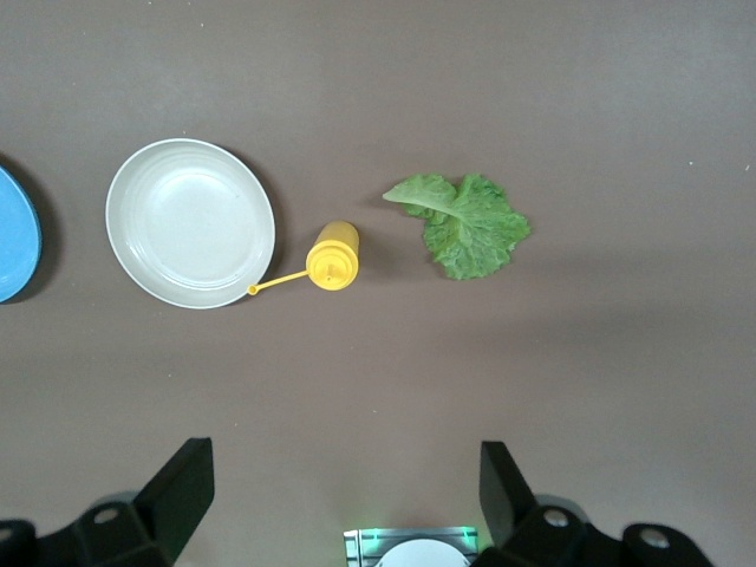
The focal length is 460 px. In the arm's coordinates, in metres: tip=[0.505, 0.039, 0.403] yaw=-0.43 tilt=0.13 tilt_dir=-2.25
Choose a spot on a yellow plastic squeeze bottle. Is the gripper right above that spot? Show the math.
Yellow plastic squeeze bottle: at (332, 265)
Where the gripper would land: (379, 253)
Offset right in the image ≈ -0.037 m
Offset up in the image ≈ 0.017 m, ignoring height (the point only appears below the landing spot because of the viewpoint)
Image right, in the arm's axes = (cos(yaw), sin(yaw)) = (cos(-0.43), sin(-0.43)) = (0.909, -0.417)
Image up, in the arm's axes = (-sin(yaw), cos(yaw)) = (0.417, 0.909)
Move = offset right * image right + offset up * image up = -0.037 * (0.909, -0.417) + 0.017 * (0.417, 0.909) = (-0.027, 0.031) m
Target = tip + move = (0.505, 0.039) + (-0.027, 0.031) = (0.478, 0.070) m
Length of the move = sqrt((-0.027)^2 + 0.031^2) = 0.041 m
Lined up (within 0.02 m)? 0.041 >= 0.02, so no
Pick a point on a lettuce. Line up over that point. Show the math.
Lettuce: at (474, 229)
Where the gripper would land: (379, 253)
Offset right in the image ≈ 0.111 m
Offset up in the image ≈ 0.031 m
Image right, in the arm's axes = (cos(yaw), sin(yaw)) = (cos(-0.43), sin(-0.43)) = (0.909, -0.417)
Image up, in the arm's axes = (-sin(yaw), cos(yaw)) = (0.417, 0.909)
Move = offset right * image right + offset up * image up = 0.111 * (0.909, -0.417) + 0.031 * (0.417, 0.909) = (0.114, -0.018) m
Target = tip + move = (0.505, 0.039) + (0.114, -0.018) = (0.619, 0.021) m
Length of the move = sqrt(0.114^2 + (-0.018)^2) = 0.115 m
Lined up to begin with (within 0.02 m)? 0.115 >= 0.02, so no
